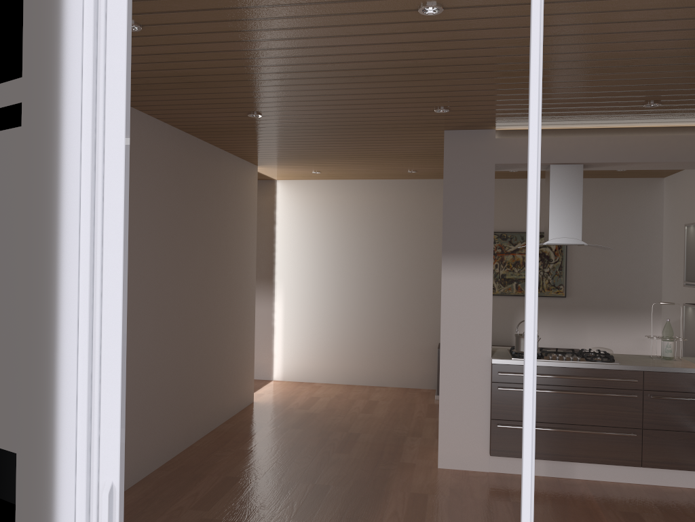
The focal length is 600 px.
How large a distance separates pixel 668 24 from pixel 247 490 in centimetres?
378

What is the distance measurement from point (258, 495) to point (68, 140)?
129 inches

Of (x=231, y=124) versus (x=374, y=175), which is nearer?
(x=231, y=124)

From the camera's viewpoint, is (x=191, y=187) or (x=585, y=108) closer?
(x=585, y=108)

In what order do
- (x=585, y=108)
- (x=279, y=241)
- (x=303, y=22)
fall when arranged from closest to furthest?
1. (x=303, y=22)
2. (x=585, y=108)
3. (x=279, y=241)

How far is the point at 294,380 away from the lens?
8.08m

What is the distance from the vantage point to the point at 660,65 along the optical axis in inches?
124

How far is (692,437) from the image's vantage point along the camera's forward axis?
4411 mm

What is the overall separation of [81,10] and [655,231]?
7.21 meters

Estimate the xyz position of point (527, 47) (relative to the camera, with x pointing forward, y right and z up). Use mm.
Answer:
(2908, 867, 1031)

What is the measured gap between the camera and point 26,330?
63.1 inches

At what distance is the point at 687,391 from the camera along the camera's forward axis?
4.42 meters

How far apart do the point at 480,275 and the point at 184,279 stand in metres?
2.46

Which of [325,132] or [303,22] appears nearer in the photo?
[303,22]

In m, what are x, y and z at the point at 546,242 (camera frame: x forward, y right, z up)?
(4.73, 1.56, 0.15)

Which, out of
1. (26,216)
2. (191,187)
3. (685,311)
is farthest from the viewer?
(685,311)

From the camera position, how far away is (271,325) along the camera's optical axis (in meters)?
8.13

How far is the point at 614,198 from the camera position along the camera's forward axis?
7.34 m

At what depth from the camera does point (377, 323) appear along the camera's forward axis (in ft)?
25.8

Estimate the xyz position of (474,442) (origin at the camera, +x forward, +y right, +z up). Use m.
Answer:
(4.77, 1.00, -1.43)

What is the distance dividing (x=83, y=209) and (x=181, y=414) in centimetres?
386

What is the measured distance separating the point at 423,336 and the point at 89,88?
6565mm

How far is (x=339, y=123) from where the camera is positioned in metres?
4.63
